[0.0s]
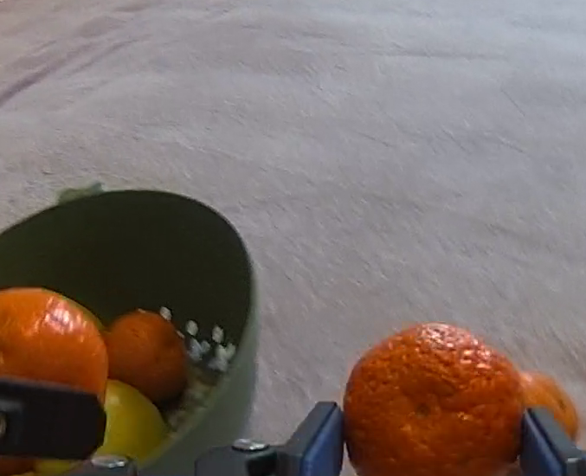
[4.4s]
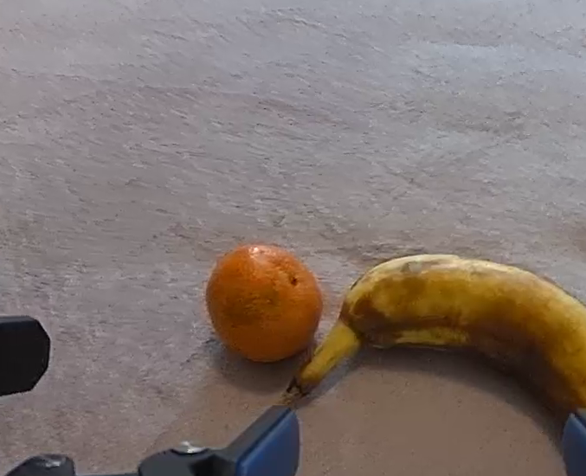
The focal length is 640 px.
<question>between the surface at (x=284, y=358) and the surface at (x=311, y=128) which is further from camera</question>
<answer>the surface at (x=311, y=128)</answer>
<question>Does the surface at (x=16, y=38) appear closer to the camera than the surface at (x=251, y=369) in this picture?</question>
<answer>no</answer>
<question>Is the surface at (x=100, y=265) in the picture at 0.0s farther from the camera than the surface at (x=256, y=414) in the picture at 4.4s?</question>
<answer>yes</answer>
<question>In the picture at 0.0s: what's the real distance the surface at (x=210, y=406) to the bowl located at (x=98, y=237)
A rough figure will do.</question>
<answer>17 centimeters</answer>
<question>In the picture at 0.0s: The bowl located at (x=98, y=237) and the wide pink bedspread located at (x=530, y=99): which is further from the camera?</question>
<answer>the wide pink bedspread</answer>
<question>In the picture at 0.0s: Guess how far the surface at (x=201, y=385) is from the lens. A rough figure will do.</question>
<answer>35 centimeters</answer>
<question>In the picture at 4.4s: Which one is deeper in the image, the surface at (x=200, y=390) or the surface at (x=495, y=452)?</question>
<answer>the surface at (x=200, y=390)</answer>
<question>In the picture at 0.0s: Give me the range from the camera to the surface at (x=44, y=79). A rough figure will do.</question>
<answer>77 centimeters</answer>
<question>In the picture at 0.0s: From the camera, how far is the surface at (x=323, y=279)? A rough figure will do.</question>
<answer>41 centimeters</answer>
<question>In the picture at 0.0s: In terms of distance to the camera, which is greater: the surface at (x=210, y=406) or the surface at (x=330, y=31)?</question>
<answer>the surface at (x=330, y=31)</answer>
